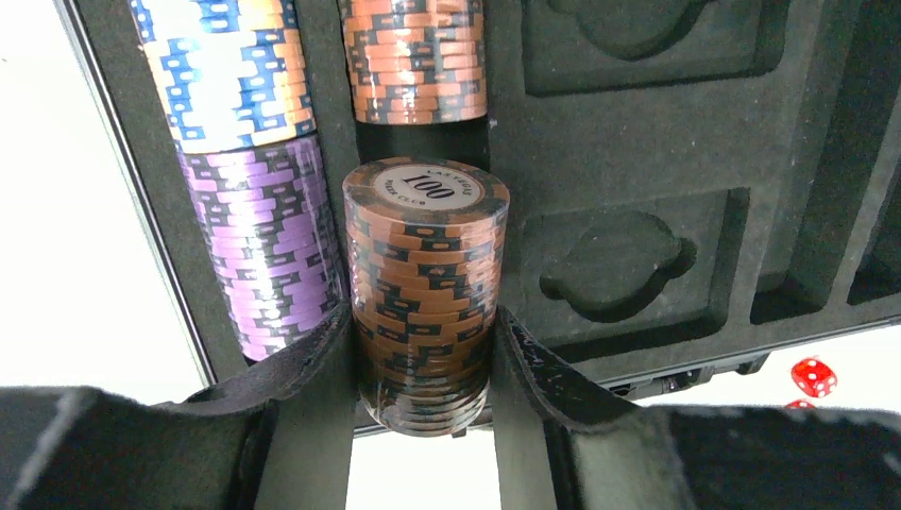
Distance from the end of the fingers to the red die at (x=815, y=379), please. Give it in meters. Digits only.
0.284
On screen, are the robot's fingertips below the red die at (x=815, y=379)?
no
